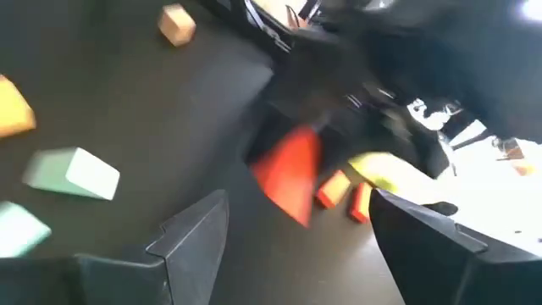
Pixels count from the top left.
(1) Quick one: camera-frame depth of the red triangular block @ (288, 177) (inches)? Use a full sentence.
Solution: The camera is separated from the red triangular block @ (288, 177) by 6.0 in.
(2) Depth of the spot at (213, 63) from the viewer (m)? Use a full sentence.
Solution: From the lens, the spot at (213, 63) is about 0.413 m away.
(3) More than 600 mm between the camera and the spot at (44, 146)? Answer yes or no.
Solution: no
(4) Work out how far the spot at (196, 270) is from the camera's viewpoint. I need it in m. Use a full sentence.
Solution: The spot at (196, 270) sits 0.074 m from the camera.
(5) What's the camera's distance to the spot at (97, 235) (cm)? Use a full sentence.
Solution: From the lens, the spot at (97, 235) is about 23.6 cm away.
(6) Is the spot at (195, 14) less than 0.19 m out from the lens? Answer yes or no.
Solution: no
